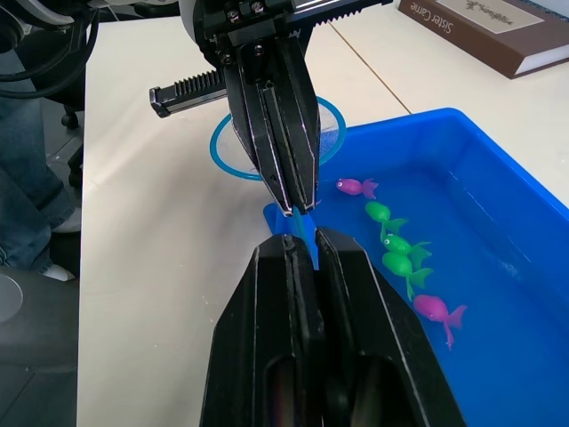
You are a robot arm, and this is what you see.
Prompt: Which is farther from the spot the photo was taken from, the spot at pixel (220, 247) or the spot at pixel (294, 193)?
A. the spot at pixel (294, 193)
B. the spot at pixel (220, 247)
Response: B

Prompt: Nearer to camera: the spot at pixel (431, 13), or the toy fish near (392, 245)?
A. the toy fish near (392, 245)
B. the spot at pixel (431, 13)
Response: A

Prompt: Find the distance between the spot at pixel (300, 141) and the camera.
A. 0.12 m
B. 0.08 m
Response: A

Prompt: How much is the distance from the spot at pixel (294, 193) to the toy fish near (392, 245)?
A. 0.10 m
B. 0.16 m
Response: B

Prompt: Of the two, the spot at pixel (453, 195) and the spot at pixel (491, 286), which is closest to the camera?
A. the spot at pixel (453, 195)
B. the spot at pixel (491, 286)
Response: B

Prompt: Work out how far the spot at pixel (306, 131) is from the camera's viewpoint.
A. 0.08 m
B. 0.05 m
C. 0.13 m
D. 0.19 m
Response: C

